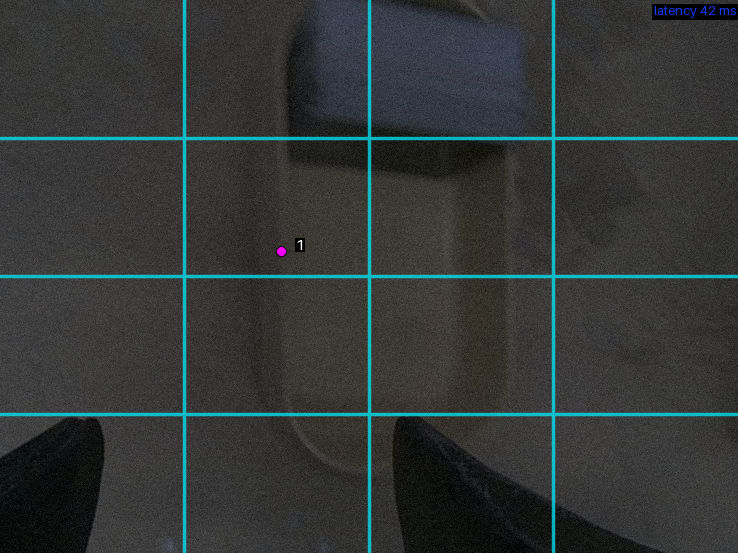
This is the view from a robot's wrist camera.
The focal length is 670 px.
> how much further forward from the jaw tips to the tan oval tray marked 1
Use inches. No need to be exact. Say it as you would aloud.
Four inches.
